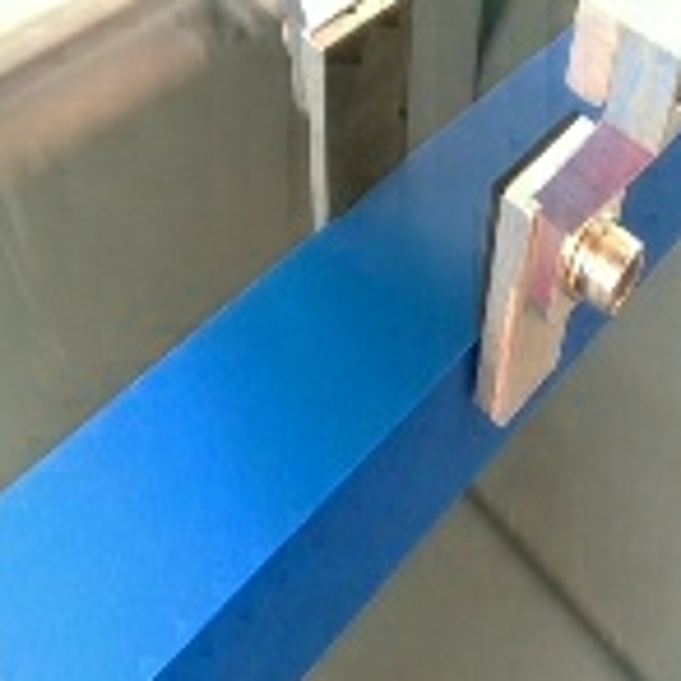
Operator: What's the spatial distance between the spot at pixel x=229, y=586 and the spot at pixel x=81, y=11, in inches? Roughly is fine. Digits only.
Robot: 28
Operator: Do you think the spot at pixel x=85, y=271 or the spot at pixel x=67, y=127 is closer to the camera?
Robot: spot at pixel x=85, y=271
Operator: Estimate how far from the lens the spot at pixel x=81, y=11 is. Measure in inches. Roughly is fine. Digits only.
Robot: 29
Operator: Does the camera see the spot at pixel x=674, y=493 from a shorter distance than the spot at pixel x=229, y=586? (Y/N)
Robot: N.
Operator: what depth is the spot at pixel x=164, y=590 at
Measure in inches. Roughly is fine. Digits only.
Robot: 5
